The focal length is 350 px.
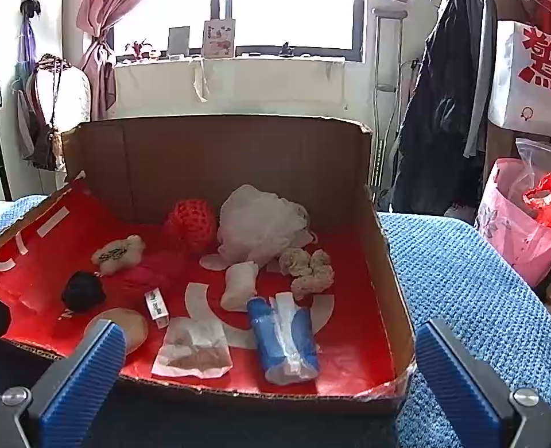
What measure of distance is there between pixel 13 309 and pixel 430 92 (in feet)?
3.93

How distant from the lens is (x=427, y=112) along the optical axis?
1.05 m

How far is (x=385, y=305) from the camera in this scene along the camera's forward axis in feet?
0.80

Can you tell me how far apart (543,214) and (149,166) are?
78.4cm

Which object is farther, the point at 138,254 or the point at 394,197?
the point at 394,197

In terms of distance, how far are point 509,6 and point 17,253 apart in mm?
1246

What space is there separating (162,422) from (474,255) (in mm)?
382

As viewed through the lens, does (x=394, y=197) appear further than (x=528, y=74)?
Yes

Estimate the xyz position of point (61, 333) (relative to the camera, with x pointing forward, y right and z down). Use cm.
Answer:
(24.8, -18.0, 9.4)

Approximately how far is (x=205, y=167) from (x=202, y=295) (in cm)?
15.5

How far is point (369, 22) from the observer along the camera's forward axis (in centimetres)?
158.9

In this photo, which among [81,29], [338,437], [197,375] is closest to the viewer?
[338,437]

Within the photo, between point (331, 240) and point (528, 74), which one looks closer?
point (331, 240)

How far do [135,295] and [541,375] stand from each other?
1.155 feet

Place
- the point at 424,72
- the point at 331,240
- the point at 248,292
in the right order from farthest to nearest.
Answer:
the point at 424,72 > the point at 331,240 > the point at 248,292

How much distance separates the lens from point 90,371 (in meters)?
0.08

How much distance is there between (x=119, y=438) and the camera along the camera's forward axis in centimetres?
17.7

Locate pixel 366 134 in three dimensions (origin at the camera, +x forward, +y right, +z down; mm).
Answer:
(339, 92, -90)

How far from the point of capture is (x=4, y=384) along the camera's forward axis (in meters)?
0.19

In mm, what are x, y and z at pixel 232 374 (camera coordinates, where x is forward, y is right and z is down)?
(232, -30, 107)

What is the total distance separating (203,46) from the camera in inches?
69.90

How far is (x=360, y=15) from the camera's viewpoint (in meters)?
1.63

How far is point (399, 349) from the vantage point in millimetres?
202
